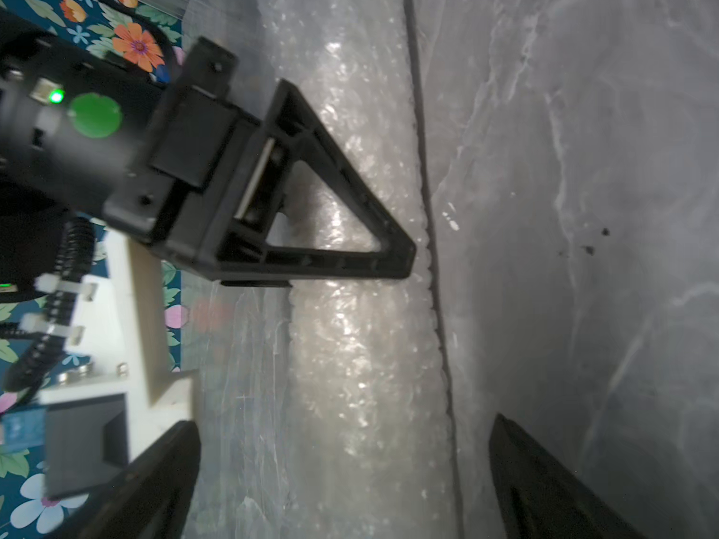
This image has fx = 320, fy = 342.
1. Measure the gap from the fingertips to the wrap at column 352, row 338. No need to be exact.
5 cm.
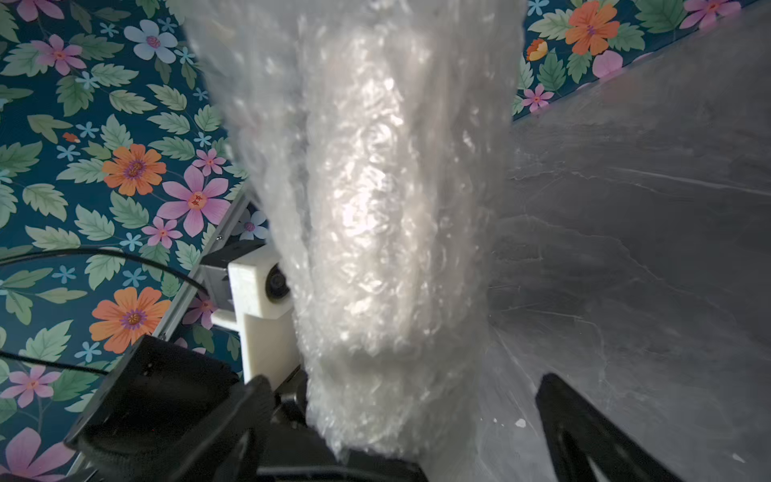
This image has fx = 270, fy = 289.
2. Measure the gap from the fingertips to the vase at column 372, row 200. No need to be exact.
6 cm.
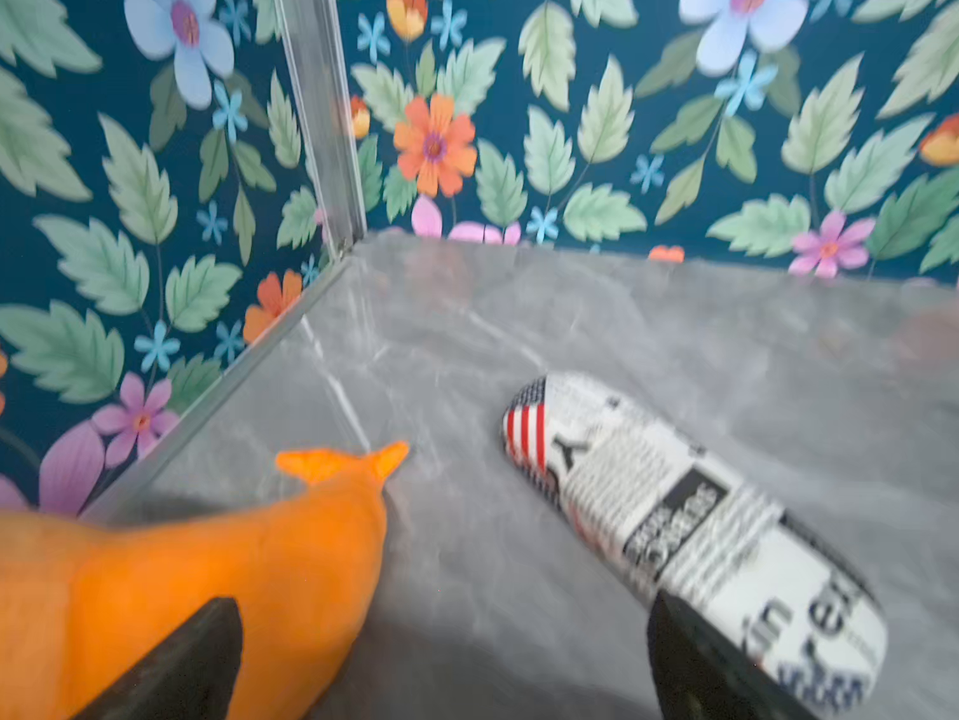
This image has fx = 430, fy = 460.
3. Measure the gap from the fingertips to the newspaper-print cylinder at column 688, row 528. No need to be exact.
12 cm.
